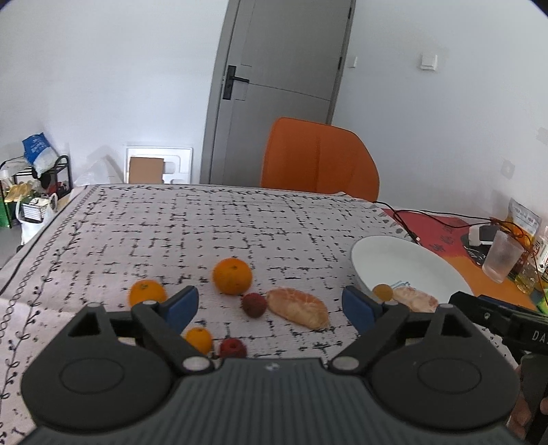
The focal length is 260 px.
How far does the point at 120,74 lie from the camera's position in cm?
119.0

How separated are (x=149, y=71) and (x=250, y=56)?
2.154 feet

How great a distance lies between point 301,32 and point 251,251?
170.3 centimetres

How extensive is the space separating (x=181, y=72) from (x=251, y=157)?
0.768 meters

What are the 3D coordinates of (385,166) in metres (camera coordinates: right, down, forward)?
(0.595, -0.327, 1.227)

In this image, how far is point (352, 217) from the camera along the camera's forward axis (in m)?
0.517

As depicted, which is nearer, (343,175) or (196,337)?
(196,337)

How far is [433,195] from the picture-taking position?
93.0cm

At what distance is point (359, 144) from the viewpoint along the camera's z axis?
89.1cm

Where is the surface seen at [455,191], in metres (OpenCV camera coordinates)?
(0.728, -0.147, 0.816)

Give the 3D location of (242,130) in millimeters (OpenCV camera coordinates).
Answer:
(-199, -659, 1610)

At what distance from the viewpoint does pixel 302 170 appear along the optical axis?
2.707 ft

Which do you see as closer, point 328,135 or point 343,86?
point 328,135

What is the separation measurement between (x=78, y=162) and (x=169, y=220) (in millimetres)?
1630

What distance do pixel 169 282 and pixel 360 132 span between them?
1.474m

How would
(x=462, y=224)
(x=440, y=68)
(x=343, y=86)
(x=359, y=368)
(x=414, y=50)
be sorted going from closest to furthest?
(x=359, y=368) < (x=462, y=224) < (x=440, y=68) < (x=414, y=50) < (x=343, y=86)

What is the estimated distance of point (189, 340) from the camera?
19.0 cm

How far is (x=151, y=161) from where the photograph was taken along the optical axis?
4.910 feet

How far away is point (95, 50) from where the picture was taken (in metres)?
1.032

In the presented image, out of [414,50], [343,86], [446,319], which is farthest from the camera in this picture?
[343,86]

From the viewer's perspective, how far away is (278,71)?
145.9cm

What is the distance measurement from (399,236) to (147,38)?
5.662 feet

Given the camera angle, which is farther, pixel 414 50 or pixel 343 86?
pixel 343 86
